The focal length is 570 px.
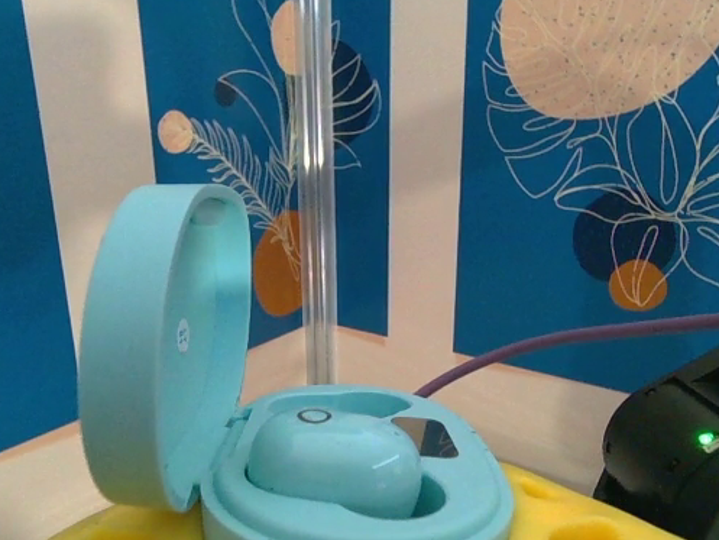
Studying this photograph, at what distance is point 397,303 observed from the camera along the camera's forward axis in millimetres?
855

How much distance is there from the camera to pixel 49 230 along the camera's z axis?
0.572 metres

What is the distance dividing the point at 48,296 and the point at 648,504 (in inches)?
22.46

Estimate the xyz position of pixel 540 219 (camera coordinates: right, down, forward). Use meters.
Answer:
(0.223, -0.062, 0.708)

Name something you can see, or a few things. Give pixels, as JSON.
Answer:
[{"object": "open turquoise oval charging case", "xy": [349, 523]}]

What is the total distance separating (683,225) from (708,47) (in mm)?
179

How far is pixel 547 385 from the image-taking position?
2.428 ft

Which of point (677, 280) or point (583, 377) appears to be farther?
point (583, 377)

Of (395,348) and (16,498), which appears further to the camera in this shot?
(395,348)

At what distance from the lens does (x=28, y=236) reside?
21.86 inches

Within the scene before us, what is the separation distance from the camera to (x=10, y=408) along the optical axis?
1.832 ft

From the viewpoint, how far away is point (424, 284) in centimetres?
82.2

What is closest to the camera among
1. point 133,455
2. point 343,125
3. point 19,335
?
point 133,455

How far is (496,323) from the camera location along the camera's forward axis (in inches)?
30.16

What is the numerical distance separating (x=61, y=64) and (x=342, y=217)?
1.435ft

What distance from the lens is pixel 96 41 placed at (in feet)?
1.941

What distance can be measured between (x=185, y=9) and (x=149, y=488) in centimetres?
71.7

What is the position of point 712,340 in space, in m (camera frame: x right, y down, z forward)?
(0.385, 0.077, 0.619)
